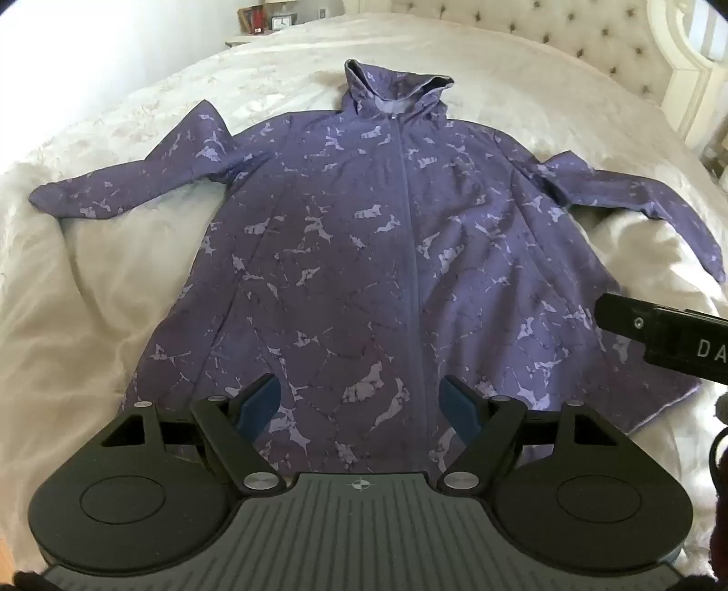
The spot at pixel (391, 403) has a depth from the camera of 24.4 cm.
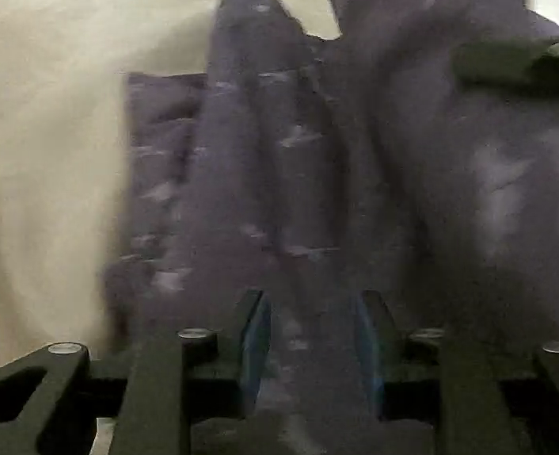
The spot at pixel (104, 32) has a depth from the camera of 34.3 cm.
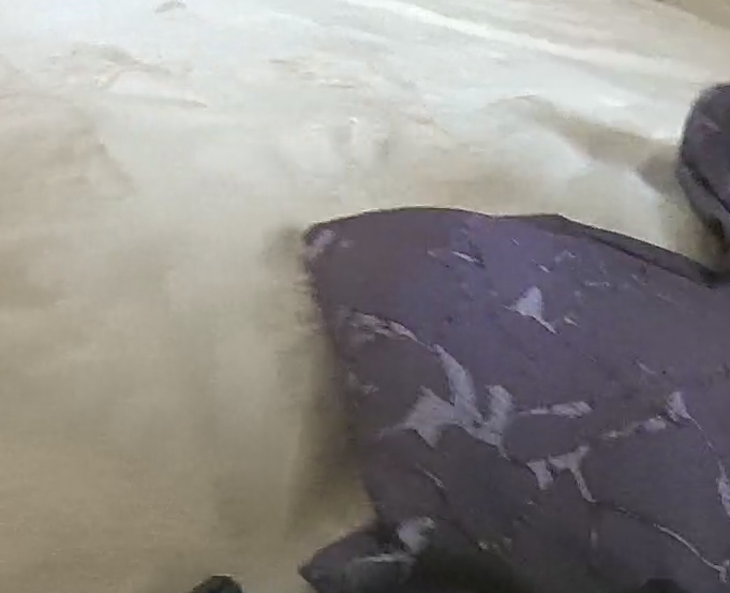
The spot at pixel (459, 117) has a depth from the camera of 45.6 cm.
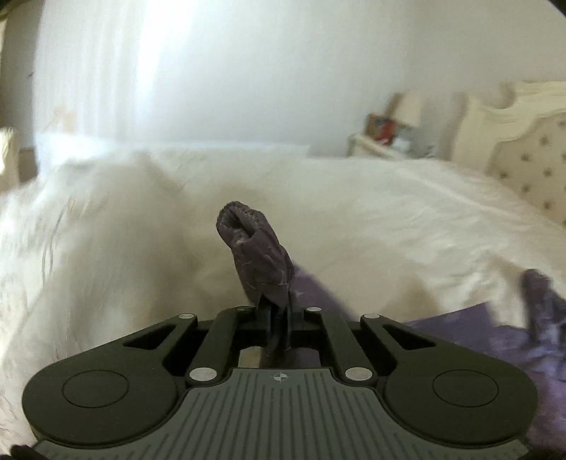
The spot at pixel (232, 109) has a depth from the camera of 114.3 cm.
